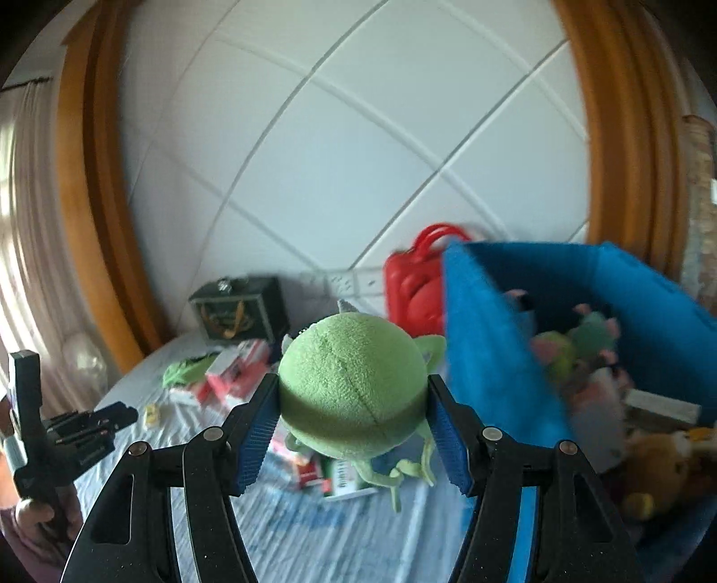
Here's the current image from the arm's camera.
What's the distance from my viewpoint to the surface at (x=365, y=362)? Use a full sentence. The range from the camera to the surface at (x=365, y=362) is 4.0 inches.
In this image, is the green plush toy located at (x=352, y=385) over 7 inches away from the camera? no
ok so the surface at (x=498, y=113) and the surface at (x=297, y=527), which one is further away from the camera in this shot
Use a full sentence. Of the pair the surface at (x=498, y=113) and the surface at (x=297, y=527), the one farther out is the surface at (x=498, y=113).
